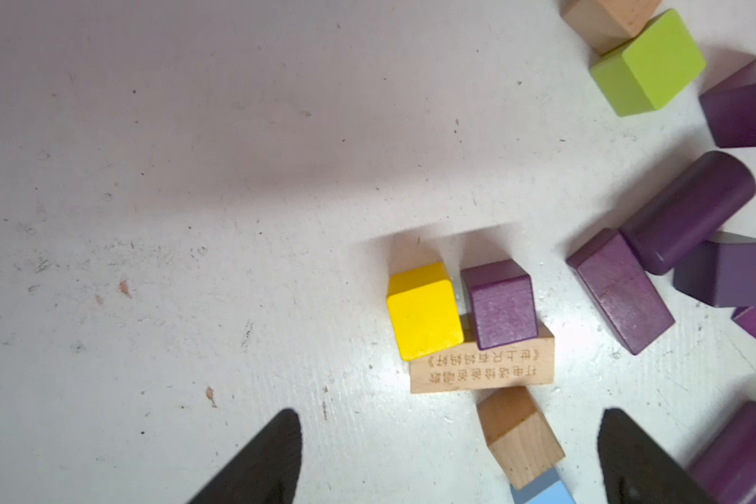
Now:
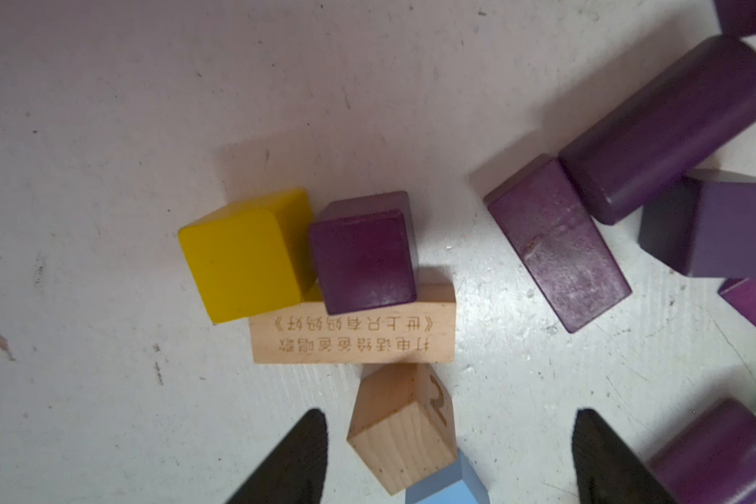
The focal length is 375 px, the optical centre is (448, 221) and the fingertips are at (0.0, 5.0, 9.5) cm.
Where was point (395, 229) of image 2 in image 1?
[527, 284]
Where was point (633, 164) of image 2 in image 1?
[674, 235]
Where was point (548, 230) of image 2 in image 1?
[616, 281]
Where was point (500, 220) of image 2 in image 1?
[584, 276]
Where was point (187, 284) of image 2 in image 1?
[354, 337]
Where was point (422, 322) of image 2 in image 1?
[531, 353]
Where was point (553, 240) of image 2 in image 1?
[620, 287]
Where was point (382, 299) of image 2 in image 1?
[517, 337]
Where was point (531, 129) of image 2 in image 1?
[596, 212]
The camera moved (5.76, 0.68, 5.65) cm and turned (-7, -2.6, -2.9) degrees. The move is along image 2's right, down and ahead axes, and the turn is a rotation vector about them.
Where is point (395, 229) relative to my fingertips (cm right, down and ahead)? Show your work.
Match in image 1: (527, 284)
Lens distortion: small
Without the rotation = (527, 284) rotated by (7, 2.6, 2.9) degrees = (542, 242)
Parallax in x = 542 - 395 = 147 px
Pixels from centre = 542 - 448 = 94 px
Depth = (focal length * move right - pixels from centre * move ahead) / parallax = (375 * 5.76 - 94 * 5.65) / 147 = (2160 - 531.1) / 147 = 1628.9 / 147 = 11.1 cm
Right of the camera = (x - centre x) * depth / focal length = (395 - 448) * 11.1 / 375 = -1.6 cm
Down from the camera = (y - centre y) * depth / focal length = (229 - 221) * 11.1 / 375 = 0.2 cm
From the fingertips = (right, down, depth) - fingertips = (-1.6, 0.2, 11.1) - (0.0, 5.0, 9.5) = (-1.6, -4.8, 1.6) cm
Would closing now pinch that exact spot? no
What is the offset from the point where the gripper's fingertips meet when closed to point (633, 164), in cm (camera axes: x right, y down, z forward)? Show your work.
Match in image 1: (674, 235)
Lens distortion: small
Without the rotation = (674, 235) rotated by (7, 2.6, 2.9) degrees = (698, 201)
Parallax in x = 698 - 633 = 65 px
Pixels from centre = 698 - 448 = 250 px
Depth = (focal length * move right - pixels from centre * move ahead) / parallax = (375 * 5.76 - 250 * 5.65) / 65 = (2160 - 1412.5) / 65 = 747.5 / 65 = 11.5 cm
Right of the camera ≈ 5.7 cm
Down from the camera ≈ -1.6 cm
From the fingertips = (right, down, depth) - fingertips = (5.7, -1.6, 11.5) - (0.0, 5.0, 9.5) = (5.7, -6.6, 2.0) cm
Would closing now pinch that exact spot? no
